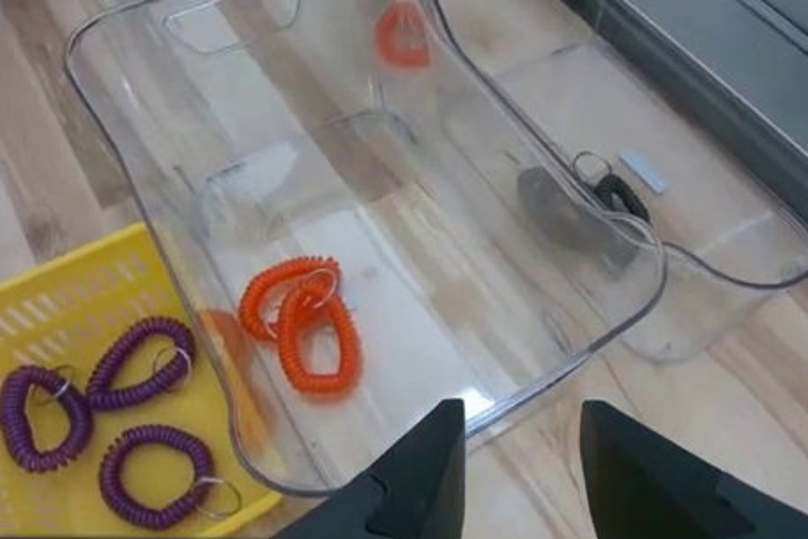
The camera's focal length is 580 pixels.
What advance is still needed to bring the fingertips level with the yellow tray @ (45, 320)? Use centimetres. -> 16.1 centimeters
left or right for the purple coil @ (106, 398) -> left
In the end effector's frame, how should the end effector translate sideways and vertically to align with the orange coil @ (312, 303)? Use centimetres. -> left: 9.6 centimeters and down: 4.3 centimeters
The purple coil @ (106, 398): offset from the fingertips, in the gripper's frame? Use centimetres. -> left: 19.0 centimeters, down: 7.8 centimeters and forward: 15.4 centimeters
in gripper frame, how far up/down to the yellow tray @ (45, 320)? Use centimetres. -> down: 4.0 centimeters
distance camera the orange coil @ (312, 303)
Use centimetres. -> 31.0 centimeters
